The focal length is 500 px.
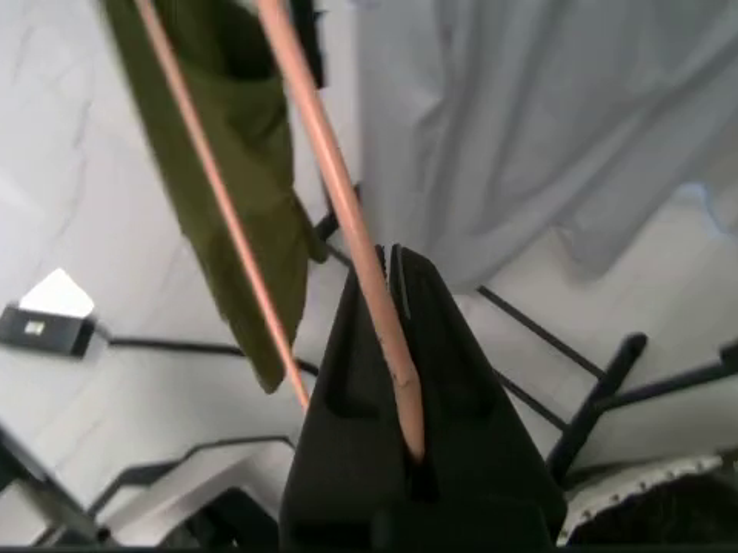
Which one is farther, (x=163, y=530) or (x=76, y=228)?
(x=76, y=228)

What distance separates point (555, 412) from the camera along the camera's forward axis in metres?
1.057

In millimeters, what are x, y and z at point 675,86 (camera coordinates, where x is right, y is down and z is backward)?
(290, -180, -476)

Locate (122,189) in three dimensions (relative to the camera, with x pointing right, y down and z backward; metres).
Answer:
(-0.653, -0.231, -1.277)

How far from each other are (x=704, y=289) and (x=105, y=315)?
4.554 ft

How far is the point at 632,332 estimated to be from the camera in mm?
1111

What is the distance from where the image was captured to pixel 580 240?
31.56 inches

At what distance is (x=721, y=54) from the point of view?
44.6 cm

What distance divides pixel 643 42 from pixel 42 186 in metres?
1.401

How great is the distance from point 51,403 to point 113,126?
77.1cm

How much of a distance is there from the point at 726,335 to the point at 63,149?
171.6 centimetres

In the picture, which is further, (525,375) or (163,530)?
(525,375)

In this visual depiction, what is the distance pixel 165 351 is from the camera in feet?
3.628

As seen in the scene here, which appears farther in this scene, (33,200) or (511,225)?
(33,200)

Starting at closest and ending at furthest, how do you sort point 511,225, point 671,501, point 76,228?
point 511,225
point 671,501
point 76,228

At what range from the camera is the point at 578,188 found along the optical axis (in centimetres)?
62.1

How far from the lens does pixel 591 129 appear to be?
0.524 m

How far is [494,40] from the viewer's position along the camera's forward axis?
39.3 centimetres

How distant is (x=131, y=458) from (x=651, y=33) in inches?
43.71

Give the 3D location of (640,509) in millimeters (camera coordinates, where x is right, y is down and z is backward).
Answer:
(527, 453, -978)

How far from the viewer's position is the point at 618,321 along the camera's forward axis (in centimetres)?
112.2

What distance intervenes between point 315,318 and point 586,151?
2.389ft

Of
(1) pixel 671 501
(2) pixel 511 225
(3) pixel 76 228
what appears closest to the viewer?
(2) pixel 511 225
